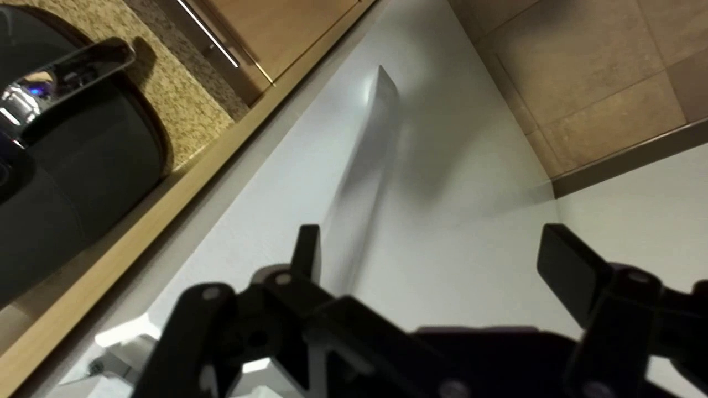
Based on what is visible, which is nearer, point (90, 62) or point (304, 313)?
point (304, 313)

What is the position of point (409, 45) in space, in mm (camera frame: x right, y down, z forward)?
(89, -262, 689)

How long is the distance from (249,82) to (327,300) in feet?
1.774

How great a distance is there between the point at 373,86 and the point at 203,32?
0.857 ft

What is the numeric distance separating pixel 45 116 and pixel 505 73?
3.614ft

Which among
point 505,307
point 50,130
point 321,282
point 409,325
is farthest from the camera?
point 505,307

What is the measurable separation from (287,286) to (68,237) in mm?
412

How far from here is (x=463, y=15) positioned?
3.688 ft

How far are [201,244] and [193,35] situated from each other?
1.295 ft

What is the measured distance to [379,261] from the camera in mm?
360

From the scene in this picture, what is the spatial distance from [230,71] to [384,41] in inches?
8.95

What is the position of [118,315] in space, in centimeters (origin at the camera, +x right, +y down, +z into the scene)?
(-13.8, 6.7, 23.5)

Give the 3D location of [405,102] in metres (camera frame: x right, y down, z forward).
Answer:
(0.068, -0.136, 0.570)

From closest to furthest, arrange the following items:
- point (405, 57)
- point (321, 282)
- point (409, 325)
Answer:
point (321, 282) → point (409, 325) → point (405, 57)

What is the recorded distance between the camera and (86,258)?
1.445ft

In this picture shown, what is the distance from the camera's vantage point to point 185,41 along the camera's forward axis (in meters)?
0.508

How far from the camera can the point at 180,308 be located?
3.96 inches

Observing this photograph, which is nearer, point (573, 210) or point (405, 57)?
point (405, 57)

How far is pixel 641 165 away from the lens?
1.100 m

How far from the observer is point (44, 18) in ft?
1.517

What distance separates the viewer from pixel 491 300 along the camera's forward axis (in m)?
0.525

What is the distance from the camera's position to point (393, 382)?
0.073 meters

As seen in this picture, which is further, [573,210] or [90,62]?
[573,210]
